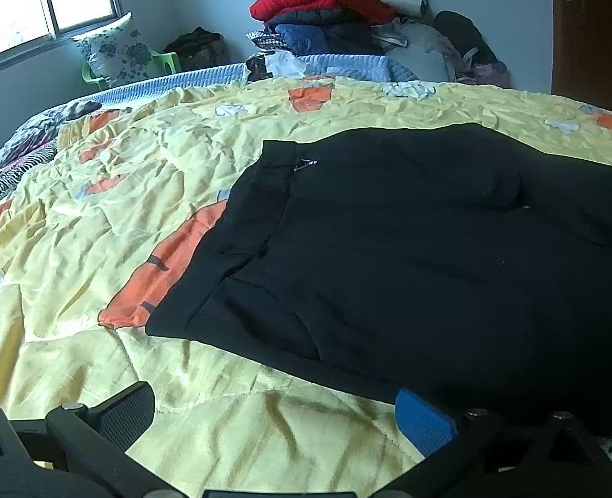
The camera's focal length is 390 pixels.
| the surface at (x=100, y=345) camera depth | 9.6 in |
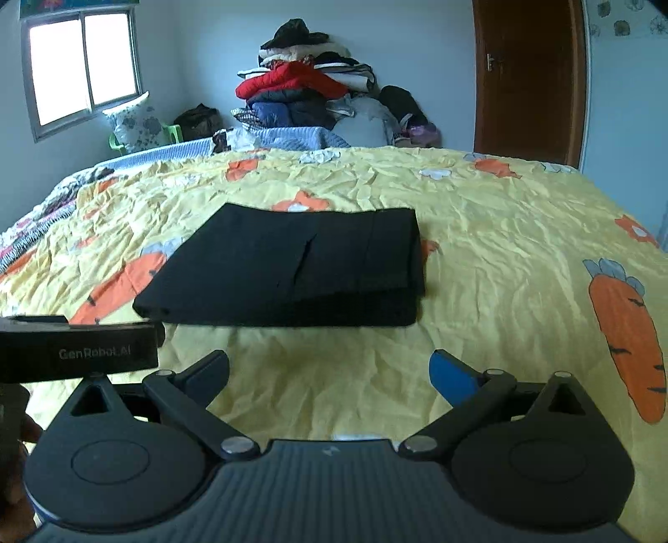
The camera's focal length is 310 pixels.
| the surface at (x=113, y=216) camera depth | 21.6 in |
